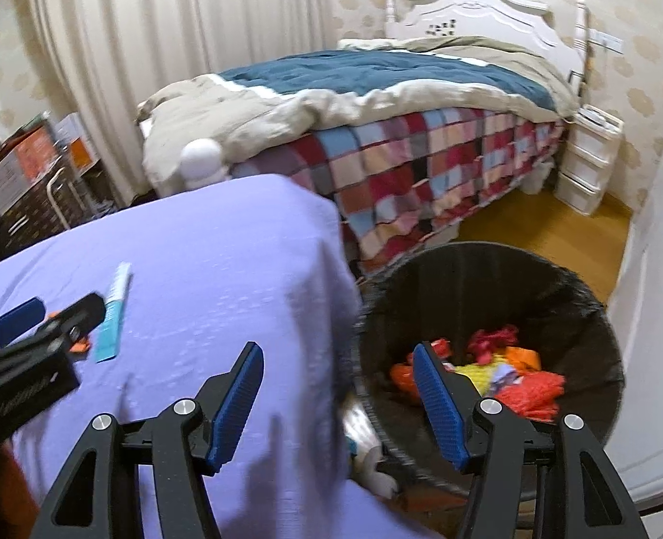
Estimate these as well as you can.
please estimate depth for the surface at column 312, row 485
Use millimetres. 132
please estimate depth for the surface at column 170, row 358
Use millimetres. 162
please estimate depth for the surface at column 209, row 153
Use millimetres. 330
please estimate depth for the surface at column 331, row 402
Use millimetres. 244
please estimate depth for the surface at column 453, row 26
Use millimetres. 1473
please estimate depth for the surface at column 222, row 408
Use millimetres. 73
